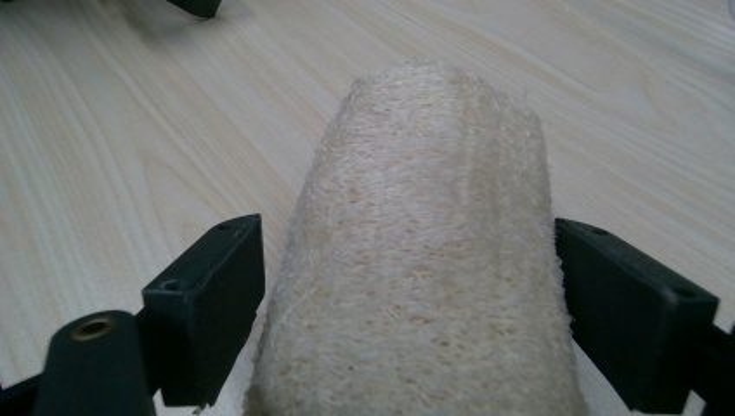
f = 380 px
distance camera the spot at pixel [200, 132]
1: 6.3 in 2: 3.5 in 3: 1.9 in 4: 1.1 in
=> 1
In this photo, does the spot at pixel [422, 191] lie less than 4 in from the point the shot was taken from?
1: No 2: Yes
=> 2
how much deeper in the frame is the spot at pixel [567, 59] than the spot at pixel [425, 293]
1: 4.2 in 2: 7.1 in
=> 1
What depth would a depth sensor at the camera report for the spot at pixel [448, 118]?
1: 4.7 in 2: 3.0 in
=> 2
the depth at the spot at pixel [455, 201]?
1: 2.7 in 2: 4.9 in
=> 1
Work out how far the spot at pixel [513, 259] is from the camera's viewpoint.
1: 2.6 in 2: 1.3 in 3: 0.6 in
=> 1
